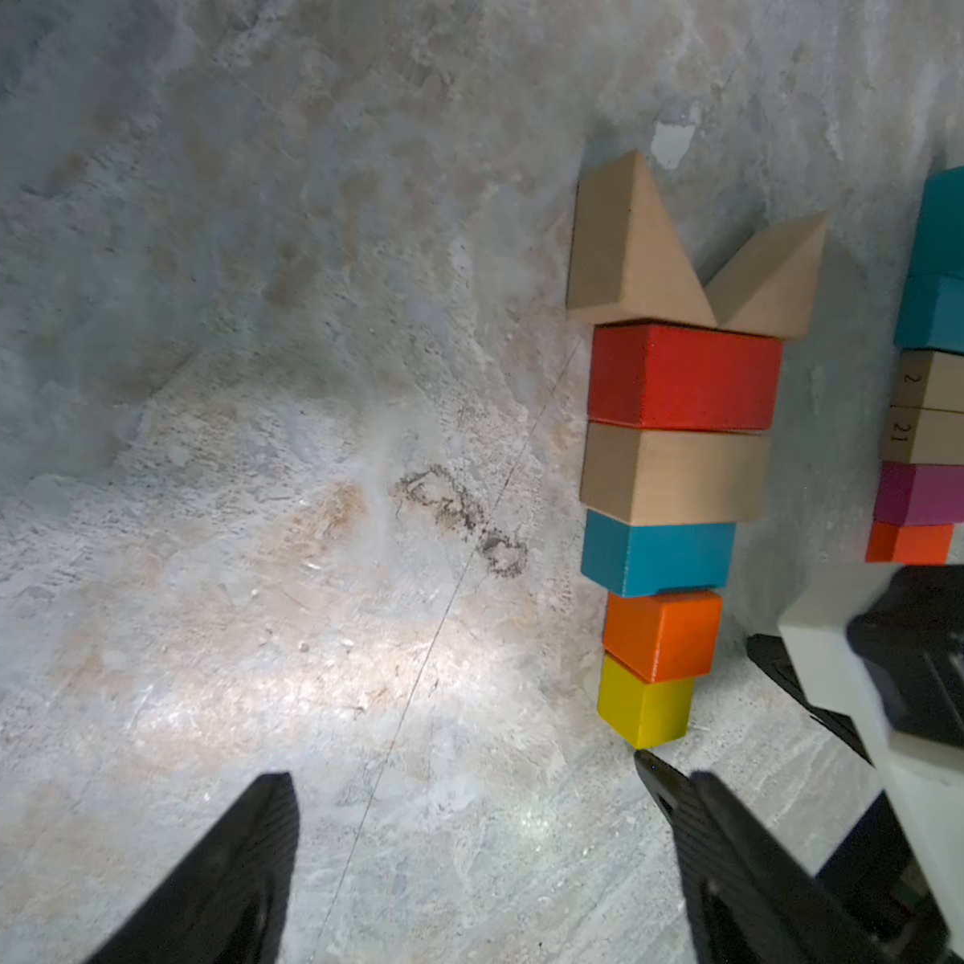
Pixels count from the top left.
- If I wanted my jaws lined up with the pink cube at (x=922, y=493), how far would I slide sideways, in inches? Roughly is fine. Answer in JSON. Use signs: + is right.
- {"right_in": 8}
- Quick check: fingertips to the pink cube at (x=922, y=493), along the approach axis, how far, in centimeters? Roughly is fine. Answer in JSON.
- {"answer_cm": 17}
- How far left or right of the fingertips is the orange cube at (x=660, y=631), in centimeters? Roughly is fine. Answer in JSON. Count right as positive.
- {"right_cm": 6}
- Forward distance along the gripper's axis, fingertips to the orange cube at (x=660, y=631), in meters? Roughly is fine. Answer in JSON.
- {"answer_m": 0.09}
